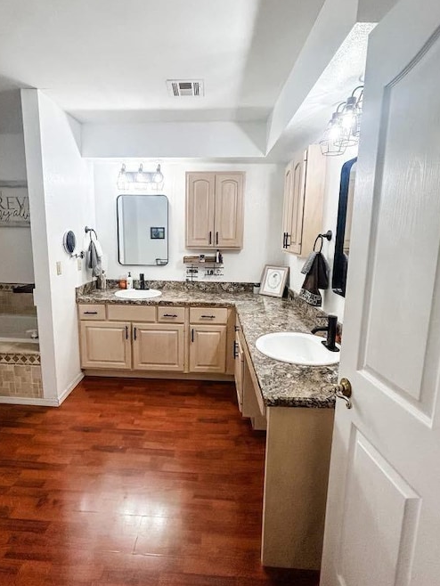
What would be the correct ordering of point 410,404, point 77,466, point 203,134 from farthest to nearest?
point 203,134 → point 77,466 → point 410,404

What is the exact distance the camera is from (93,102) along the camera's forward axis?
7.19 feet

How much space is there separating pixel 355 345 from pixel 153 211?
2.61m

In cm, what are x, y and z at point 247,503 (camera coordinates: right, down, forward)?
(14, 116, 165)

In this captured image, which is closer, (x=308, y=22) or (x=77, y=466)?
(x=308, y=22)

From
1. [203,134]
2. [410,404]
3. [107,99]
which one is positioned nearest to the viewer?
[410,404]

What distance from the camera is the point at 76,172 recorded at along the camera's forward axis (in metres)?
2.58

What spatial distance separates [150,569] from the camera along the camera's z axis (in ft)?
4.21

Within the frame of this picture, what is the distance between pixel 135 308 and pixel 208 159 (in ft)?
5.32

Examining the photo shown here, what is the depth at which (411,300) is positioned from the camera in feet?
2.50

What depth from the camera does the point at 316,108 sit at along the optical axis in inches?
63.3

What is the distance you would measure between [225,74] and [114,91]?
847 mm

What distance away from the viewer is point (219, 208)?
9.75ft

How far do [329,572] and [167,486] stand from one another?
35.4 inches

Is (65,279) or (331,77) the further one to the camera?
(65,279)

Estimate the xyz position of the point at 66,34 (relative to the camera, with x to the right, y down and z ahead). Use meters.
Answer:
(-0.81, -1.36, 1.38)

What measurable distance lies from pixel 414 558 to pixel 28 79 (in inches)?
117

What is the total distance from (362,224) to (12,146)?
3499 millimetres

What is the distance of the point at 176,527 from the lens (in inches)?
58.0

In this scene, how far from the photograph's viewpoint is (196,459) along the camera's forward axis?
1.93 m

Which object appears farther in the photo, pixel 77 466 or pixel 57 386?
pixel 57 386

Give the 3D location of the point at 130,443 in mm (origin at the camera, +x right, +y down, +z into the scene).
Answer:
(-657, 1074, 2037)

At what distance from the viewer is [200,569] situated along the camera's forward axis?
1304 mm
